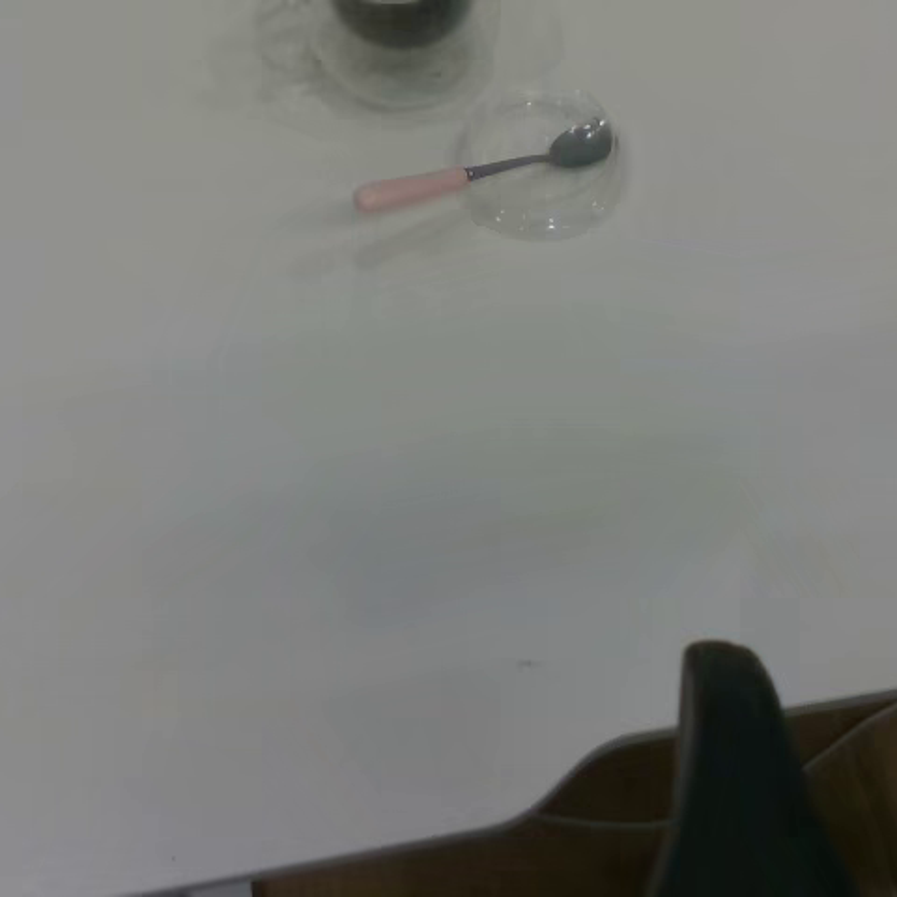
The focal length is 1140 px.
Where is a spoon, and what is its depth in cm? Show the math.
Position in the image: (585, 144)
Endpoints: (358, 209), (611, 136)
Size in pixels = sqrt((611 - 358)**2 + (209 - 136)**2) = 263 px
Actual size ~ 13.2 cm
Depth = focal length * actual size / size in pixels = 1140 * 13.2 / 263 = 57.2 cm
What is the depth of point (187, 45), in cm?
60.8
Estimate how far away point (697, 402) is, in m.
0.519
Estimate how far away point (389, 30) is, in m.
0.564
